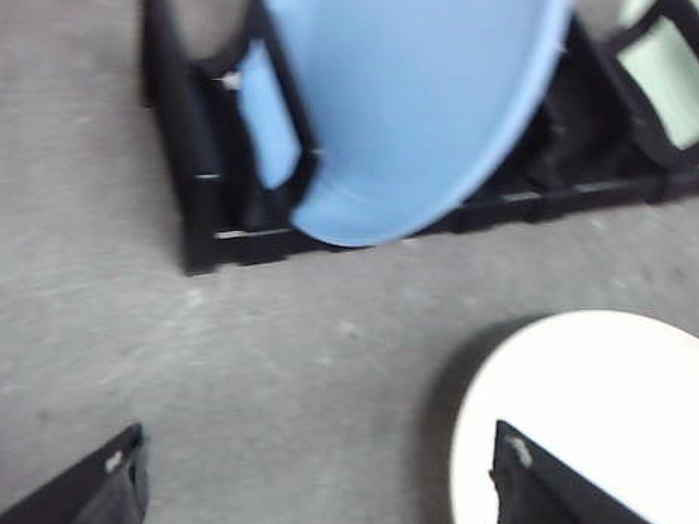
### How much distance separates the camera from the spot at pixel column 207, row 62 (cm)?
36.8 cm.

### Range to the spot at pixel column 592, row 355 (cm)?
That's 36.1 cm.

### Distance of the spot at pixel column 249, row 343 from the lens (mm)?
Looks like 329 mm.

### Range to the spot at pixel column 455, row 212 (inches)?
It's 15.0 in away.

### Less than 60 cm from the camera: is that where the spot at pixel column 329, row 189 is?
Yep

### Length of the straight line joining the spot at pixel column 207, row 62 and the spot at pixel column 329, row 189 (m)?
Roughly 0.099 m.

